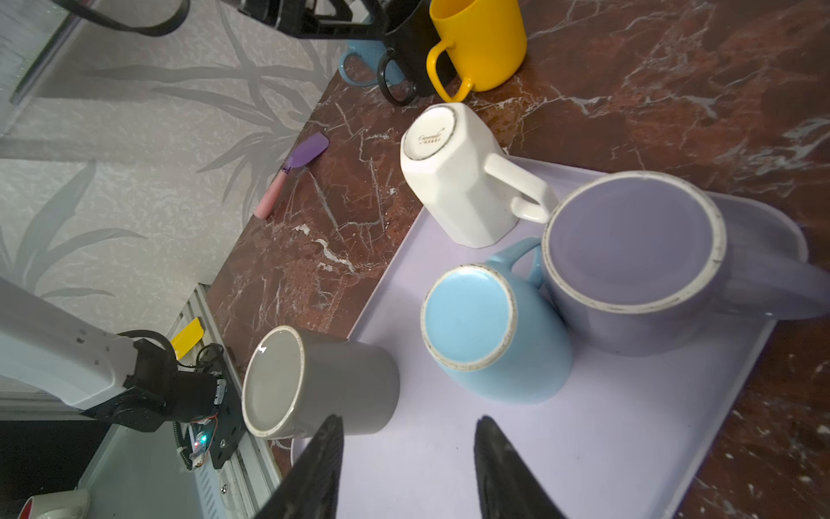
If you nudge a selection box from the grey mug at pixel (x=309, y=386) to the white faceted mug at pixel (x=458, y=180) on this image using arrow keys, do you press left or right?
A) right B) left
A) right

Annotating this image, I draw a line starting at the lavender mug at pixel (x=638, y=261) and ending at the gripper. Does it head right or left?
A) left B) right
A) left

If x-coordinates increased from the right edge toward the left edge, would the lavender mug at pixel (x=638, y=261) have a higher x-coordinate than the white faceted mug at pixel (x=458, y=180)?
A) no B) yes
A) no

In the camera's view, which direction should the gripper travel to reach the grey mug at pixel (x=309, y=386), left or right?
A) right B) left
B) left

If grasping right here misses the light blue mug at pixel (x=490, y=332), was the gripper too far to the left or right in the camera view?
A) right B) left
B) left

If a plan requires the light blue mug at pixel (x=490, y=332) to be left of the gripper in the camera view, is that requirement met?
A) yes B) no
B) no

